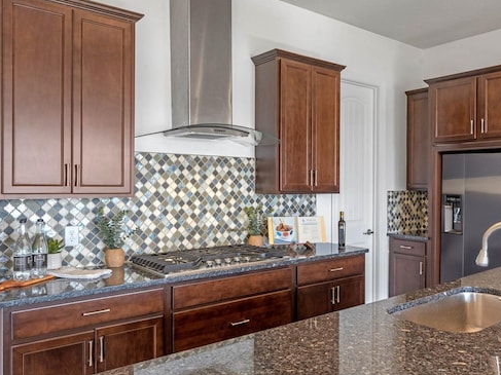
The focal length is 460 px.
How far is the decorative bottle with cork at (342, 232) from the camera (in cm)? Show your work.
Opposite edges: (341, 211), (341, 249)
True size: about 31.4 cm
Size in the image = 249 - 211 = 38 px
Distance = focal length * true size / size in the image = 460 * 31.4 / 38 = 380.1 cm
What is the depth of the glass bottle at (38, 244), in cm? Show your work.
Opposite edges: (40, 218), (39, 276)
True size: about 30.7 cm
Size in the image = sqrt((40 - 39)^2 + (276 - 218)^2) = 58 px
Distance = focal length * true size / size in the image = 460 * 30.7 / 58 = 243.5 cm
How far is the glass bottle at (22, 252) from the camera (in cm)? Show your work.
Opposite edges: (22, 217), (21, 280)
True size: about 32.3 cm
Size in the image = sqrt((22 - 21)^2 + (280 - 217)^2) = 63 px
Distance = focal length * true size / size in the image = 460 * 32.3 / 63 = 235.8 cm
